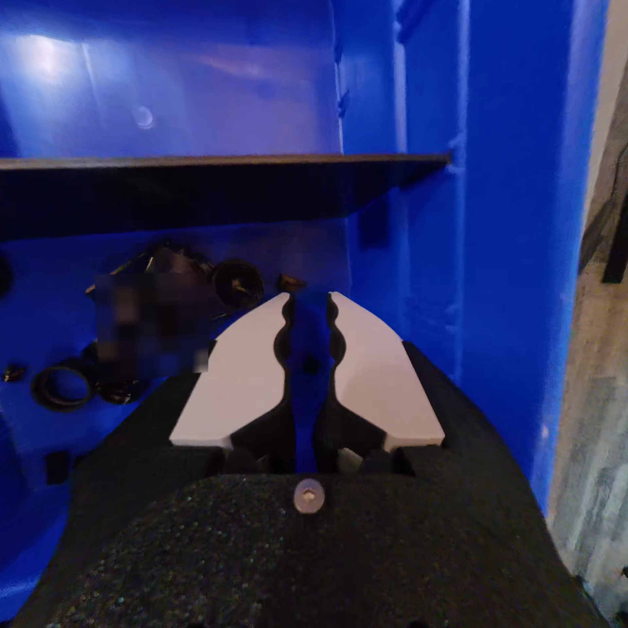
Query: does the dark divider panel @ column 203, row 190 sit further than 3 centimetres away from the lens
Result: Yes.
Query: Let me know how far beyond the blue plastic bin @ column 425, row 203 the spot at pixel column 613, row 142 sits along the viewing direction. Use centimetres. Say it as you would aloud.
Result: Eighty-nine centimetres.
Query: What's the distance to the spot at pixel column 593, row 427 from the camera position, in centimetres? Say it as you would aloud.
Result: One hundred twenty-five centimetres.
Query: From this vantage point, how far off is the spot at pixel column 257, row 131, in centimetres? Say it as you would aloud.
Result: Thirteen centimetres.
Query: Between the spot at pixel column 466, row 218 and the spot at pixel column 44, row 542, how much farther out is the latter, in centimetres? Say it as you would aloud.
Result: Four centimetres.
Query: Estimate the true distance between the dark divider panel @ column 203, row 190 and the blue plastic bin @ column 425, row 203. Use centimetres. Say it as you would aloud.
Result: Seven centimetres.
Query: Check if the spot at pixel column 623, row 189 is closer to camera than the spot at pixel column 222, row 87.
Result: No.
